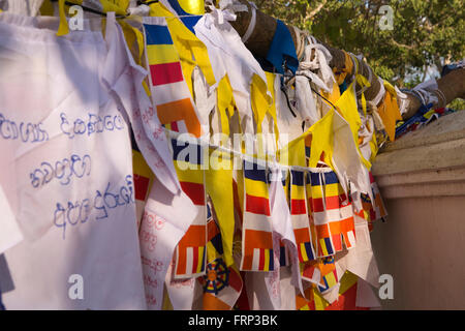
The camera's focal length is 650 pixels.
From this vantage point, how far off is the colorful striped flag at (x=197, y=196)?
Approximately 130.4 cm.
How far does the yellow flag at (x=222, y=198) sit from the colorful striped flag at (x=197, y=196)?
~8.7 cm
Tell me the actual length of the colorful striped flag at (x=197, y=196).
It's 26.7 cm long.
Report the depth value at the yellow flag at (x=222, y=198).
Its depth is about 137.6 cm.
